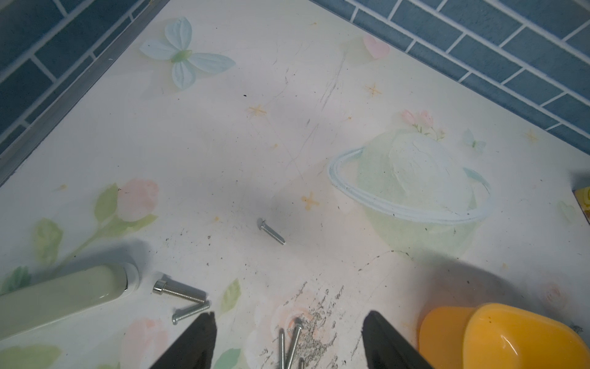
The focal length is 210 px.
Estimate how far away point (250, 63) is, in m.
0.301
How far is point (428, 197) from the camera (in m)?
0.300
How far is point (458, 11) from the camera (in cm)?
32.8
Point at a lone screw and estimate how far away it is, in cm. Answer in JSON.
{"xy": [271, 231], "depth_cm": 23.7}
